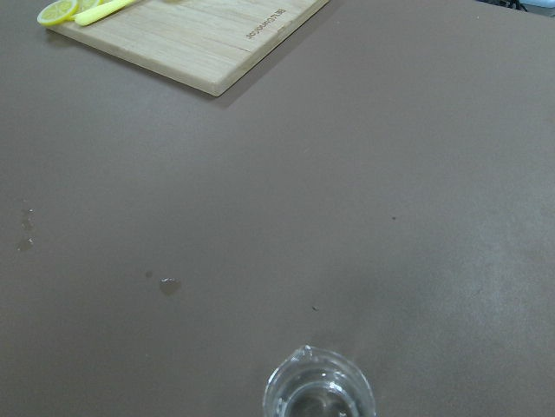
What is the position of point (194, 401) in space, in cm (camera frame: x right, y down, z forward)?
(-5.1, 11.8, 24.4)

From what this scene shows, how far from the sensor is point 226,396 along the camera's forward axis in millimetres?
244

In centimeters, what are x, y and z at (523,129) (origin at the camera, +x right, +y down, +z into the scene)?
(21.6, -6.9, 35.3)

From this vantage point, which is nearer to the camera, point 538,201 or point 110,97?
point 538,201

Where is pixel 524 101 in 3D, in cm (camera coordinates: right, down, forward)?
(23.0, -9.9, 37.5)

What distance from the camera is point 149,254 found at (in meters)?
0.31

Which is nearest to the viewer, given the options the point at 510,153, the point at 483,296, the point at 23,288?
the point at 483,296

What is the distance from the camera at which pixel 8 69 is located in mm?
506

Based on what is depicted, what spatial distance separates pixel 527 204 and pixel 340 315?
171 mm

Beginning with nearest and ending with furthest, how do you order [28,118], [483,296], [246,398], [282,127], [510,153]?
[246,398] → [483,296] → [510,153] → [282,127] → [28,118]

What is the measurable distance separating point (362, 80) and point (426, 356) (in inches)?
11.12

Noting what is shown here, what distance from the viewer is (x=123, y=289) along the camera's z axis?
0.30 metres

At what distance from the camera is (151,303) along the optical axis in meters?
0.29

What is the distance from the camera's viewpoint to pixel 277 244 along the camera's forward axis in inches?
12.07

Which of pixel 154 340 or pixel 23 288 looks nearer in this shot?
pixel 154 340

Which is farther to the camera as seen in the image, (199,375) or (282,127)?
(282,127)

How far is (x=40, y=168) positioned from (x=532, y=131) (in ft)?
1.49

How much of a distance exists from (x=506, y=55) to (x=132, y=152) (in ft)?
1.30

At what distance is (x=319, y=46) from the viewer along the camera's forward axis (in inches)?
18.27

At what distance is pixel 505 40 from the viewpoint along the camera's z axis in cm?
43.5

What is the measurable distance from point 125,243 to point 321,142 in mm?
190

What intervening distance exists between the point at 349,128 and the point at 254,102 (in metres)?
0.10

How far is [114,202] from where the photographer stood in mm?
350
